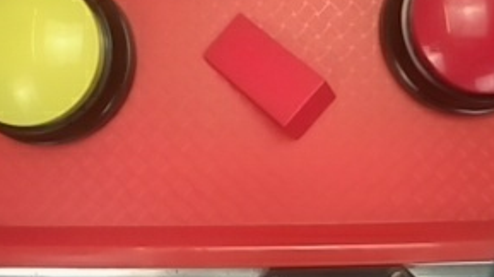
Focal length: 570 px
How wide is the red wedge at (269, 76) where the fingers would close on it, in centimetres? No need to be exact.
3cm, roughly.
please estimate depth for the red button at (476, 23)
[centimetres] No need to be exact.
25cm from the camera.
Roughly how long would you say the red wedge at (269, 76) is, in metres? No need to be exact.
It's about 0.06m long.
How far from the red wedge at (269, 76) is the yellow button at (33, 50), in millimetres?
roughly 107mm
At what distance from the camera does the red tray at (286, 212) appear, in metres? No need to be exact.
I'd say 0.28m.
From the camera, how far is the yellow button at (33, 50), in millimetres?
That's 248mm.
